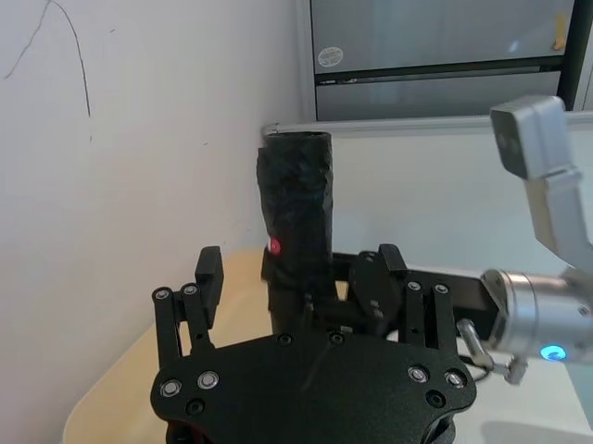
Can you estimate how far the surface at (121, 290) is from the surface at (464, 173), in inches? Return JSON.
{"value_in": 25.6}
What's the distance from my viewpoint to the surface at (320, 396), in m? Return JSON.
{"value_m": 0.111}
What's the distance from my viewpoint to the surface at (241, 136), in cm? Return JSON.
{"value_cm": 73.5}
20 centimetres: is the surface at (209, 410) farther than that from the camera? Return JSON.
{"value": false}
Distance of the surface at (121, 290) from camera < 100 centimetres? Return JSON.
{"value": true}
